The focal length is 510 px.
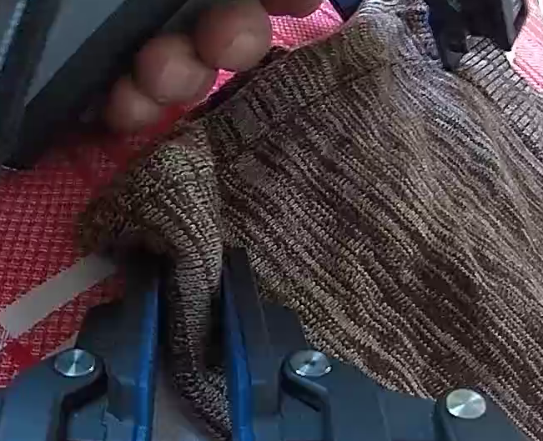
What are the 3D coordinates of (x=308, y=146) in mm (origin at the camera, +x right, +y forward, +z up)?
(11, 151, 22)

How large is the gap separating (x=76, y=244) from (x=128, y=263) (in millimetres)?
14

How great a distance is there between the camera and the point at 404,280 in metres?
0.140

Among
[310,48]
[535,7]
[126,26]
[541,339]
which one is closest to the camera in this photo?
[126,26]

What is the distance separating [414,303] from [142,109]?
0.088 m

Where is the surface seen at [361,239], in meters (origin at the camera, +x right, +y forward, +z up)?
(0.025, 0.143, -0.006)

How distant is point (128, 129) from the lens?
0.118 m

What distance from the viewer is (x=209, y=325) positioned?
10.9 cm

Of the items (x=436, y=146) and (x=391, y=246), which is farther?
(x=436, y=146)

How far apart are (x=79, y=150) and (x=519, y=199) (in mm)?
158

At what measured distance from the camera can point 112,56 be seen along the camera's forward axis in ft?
0.315

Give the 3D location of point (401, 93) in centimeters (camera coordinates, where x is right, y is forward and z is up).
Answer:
(5.0, 18.5, 4.6)

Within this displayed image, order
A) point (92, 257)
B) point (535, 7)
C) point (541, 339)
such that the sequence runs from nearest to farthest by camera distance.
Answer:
point (92, 257)
point (541, 339)
point (535, 7)

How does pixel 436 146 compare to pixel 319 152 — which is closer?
pixel 319 152

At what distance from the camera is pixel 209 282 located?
11.0 centimetres

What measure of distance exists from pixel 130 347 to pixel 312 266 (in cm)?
5.9

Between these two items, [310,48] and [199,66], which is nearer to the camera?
[199,66]

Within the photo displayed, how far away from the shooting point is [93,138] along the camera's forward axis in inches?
5.29

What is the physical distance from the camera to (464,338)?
5.38 inches

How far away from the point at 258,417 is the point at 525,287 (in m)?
0.117

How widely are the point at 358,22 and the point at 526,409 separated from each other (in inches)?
5.95

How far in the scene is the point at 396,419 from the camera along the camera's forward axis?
3.05 inches

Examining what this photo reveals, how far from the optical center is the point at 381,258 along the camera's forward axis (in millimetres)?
141
